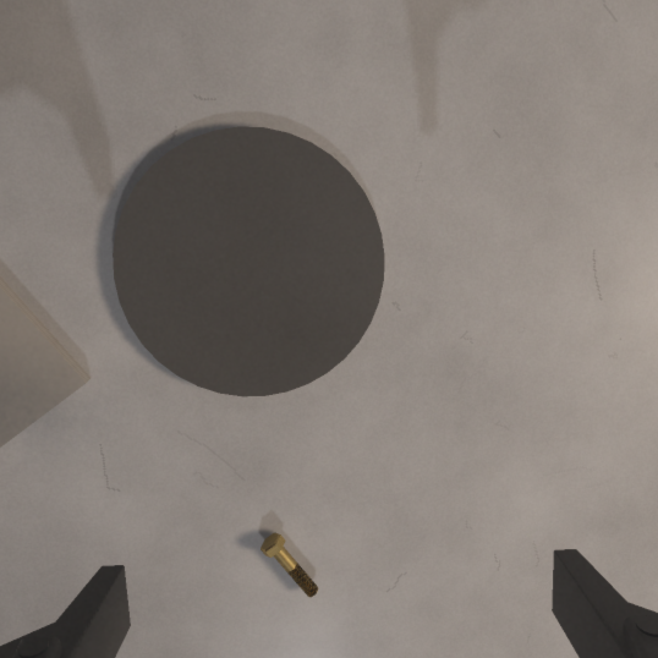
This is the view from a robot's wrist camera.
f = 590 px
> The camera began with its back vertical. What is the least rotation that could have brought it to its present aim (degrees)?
76
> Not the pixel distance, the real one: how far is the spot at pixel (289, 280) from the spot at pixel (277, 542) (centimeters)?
9
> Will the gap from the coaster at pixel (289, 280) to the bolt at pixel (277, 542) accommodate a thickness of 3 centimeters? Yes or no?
yes
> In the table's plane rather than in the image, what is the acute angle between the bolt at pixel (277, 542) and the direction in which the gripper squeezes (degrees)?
57
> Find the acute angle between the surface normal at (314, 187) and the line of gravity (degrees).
0
